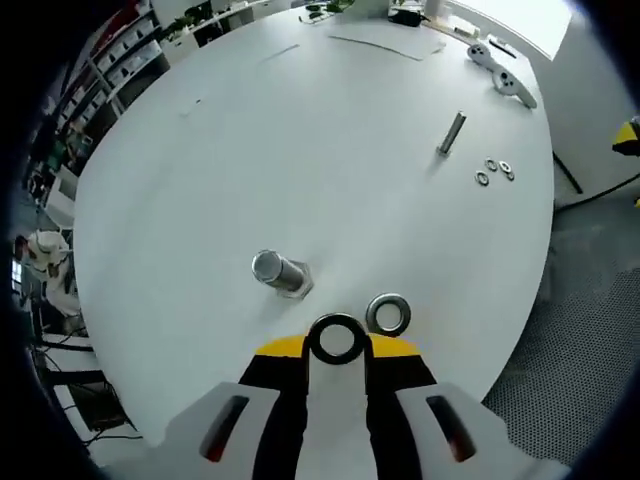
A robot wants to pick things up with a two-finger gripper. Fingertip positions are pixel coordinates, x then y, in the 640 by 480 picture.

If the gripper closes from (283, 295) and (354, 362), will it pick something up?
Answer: No

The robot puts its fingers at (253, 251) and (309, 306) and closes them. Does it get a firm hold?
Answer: Yes

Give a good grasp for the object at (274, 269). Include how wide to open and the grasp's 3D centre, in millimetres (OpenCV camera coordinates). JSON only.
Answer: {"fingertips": [[265, 308], [300, 240]], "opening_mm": 52, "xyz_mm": [-33, 21, 137]}

